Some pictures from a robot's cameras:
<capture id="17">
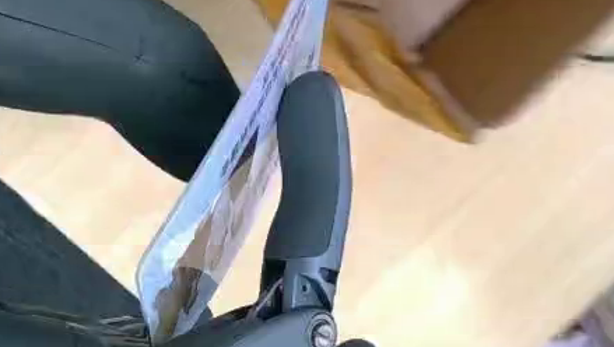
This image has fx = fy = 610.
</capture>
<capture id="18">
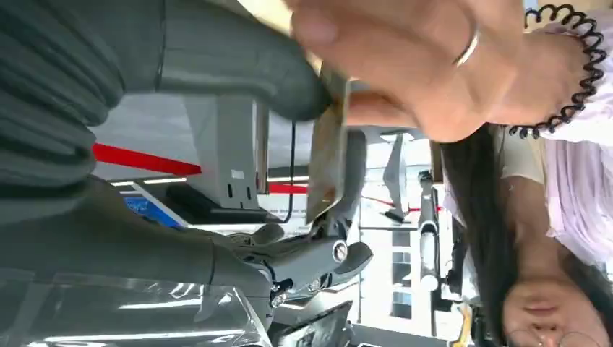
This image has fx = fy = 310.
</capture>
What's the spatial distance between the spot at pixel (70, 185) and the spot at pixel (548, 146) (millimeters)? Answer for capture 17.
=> 336 millimeters
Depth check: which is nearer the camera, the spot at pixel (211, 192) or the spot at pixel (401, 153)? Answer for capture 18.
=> the spot at pixel (211, 192)
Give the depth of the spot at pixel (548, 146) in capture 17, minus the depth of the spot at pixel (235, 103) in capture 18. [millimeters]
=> -655 millimeters
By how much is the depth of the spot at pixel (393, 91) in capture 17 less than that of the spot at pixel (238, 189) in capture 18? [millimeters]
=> 802 millimeters
